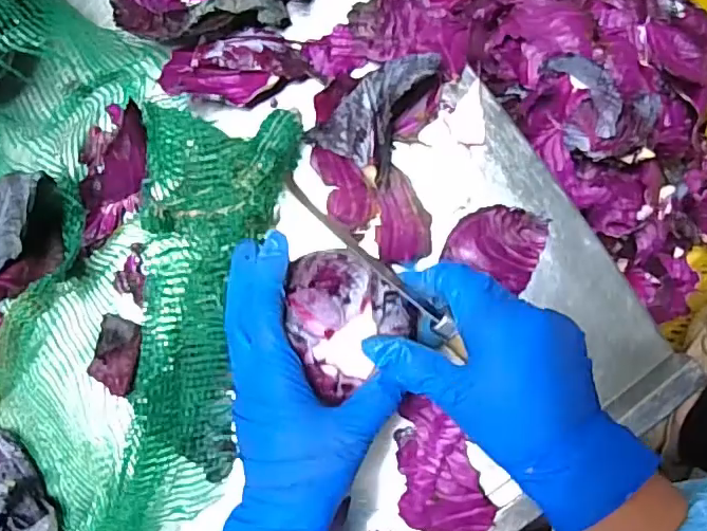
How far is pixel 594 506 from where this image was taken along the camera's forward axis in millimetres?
290

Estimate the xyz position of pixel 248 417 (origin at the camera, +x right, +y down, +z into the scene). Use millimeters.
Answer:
(-60, 83, 352)

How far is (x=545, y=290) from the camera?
0.441 metres

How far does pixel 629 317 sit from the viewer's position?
1.437 feet

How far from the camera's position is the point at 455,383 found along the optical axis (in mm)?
326

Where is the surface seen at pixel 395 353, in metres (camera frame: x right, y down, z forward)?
(0.022, 0.046, 0.340)

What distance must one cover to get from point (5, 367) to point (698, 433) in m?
0.584

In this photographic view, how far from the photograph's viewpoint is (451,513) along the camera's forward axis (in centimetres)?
41.9

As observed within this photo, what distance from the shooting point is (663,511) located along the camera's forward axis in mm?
285

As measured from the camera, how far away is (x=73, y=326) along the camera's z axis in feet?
1.515

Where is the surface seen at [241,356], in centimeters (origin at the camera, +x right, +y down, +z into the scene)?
(-6.4, 5.0, 36.2)

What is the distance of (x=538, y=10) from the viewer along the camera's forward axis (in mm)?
649

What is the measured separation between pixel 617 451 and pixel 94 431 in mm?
359

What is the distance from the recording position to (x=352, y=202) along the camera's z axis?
43.7cm
